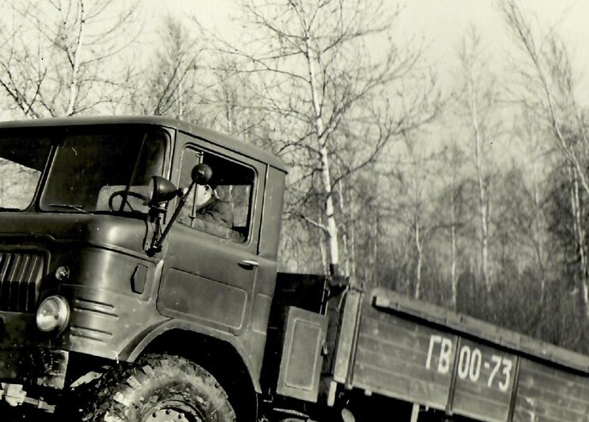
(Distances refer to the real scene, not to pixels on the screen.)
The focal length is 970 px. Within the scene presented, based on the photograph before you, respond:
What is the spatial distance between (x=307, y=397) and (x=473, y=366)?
5.47 feet

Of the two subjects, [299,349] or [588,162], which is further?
[588,162]

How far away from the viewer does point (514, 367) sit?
7.98 metres

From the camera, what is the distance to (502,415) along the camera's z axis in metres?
7.85

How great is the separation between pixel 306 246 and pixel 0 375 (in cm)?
1976

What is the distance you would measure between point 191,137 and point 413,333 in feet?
7.38

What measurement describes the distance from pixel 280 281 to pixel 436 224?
23.3 meters

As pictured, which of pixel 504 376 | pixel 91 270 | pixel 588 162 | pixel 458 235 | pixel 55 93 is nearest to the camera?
pixel 91 270

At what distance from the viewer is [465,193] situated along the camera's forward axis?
3349 centimetres

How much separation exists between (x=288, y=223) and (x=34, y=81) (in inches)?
223

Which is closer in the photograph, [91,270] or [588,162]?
[91,270]

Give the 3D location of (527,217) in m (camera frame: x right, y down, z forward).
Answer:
(8.86, 0.25, 36.76)

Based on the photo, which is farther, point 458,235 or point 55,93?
point 458,235

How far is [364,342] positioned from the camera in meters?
6.82

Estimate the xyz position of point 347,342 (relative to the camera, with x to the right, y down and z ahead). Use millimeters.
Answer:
(365, 912, 6697)

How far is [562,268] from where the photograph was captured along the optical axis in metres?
31.9

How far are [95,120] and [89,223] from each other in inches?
37.6

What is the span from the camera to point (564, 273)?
2987 cm

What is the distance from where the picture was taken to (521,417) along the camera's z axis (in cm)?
803

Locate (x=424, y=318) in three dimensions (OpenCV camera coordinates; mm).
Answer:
(964, 799, 7177)

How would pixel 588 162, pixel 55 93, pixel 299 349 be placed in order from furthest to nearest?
pixel 588 162 → pixel 55 93 → pixel 299 349

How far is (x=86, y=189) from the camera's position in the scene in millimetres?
6168

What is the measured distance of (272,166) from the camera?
6868 mm
